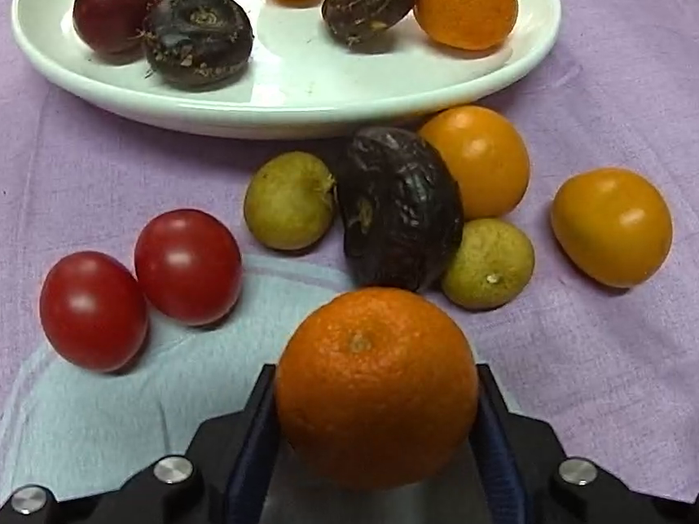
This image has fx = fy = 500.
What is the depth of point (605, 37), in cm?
23.4
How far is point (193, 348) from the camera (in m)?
0.127
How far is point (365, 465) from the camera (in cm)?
9.6
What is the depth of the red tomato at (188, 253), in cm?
12.7
